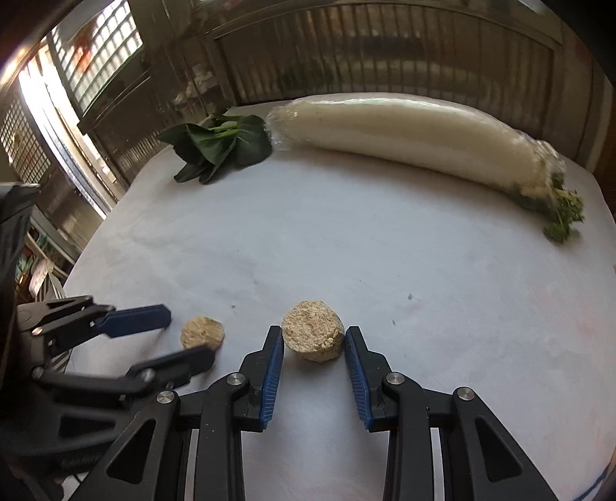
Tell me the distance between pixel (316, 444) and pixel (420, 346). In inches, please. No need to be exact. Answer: Close to 3 inches.
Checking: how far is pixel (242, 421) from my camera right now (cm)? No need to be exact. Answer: Roughly 6 centimetres from the viewpoint.
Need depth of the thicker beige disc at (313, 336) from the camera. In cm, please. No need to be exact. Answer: The thicker beige disc at (313, 336) sits about 11 centimetres away.
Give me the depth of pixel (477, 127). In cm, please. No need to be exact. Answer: It's about 13 centimetres away.
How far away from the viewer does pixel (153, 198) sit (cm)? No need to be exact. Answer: 28 centimetres from the camera.
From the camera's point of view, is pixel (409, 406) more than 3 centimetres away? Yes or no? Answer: Yes.
